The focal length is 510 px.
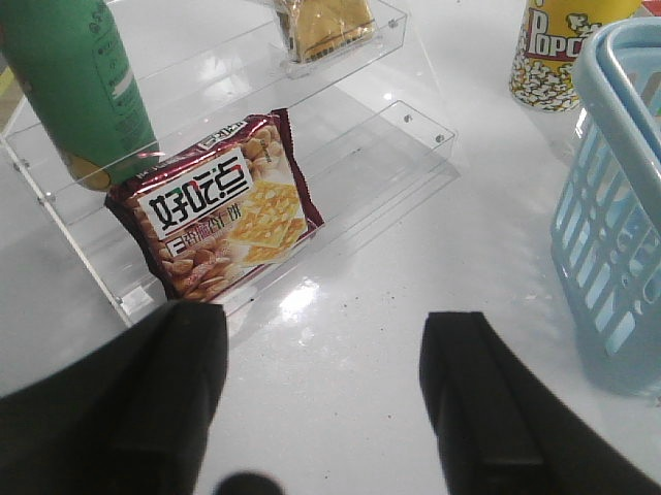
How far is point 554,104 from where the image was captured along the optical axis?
0.57 m

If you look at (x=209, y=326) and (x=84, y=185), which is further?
(x=84, y=185)

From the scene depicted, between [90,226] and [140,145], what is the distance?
0.542 ft

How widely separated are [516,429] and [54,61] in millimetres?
307

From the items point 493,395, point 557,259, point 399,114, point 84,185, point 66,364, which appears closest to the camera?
point 493,395

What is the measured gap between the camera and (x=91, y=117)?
320 millimetres

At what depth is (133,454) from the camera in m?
0.07

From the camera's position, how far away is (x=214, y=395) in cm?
10.4

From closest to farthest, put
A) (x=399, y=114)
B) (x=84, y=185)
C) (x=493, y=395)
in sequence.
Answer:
1. (x=493, y=395)
2. (x=84, y=185)
3. (x=399, y=114)

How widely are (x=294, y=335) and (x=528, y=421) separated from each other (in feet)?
1.11

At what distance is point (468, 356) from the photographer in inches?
3.73

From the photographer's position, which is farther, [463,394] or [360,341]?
[360,341]

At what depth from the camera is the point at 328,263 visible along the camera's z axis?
0.45 meters

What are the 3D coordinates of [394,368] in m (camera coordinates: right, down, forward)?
(0.048, 0.110, 0.387)

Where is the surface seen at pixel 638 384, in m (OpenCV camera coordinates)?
(0.211, 0.110, 0.351)

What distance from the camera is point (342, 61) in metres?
0.45

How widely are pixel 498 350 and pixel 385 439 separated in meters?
0.29

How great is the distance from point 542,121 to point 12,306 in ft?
1.82

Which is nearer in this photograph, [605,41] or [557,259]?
[605,41]

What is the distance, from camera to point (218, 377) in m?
0.11

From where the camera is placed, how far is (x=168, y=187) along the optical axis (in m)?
0.34

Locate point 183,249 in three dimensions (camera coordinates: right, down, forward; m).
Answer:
(-0.106, 0.018, 0.364)
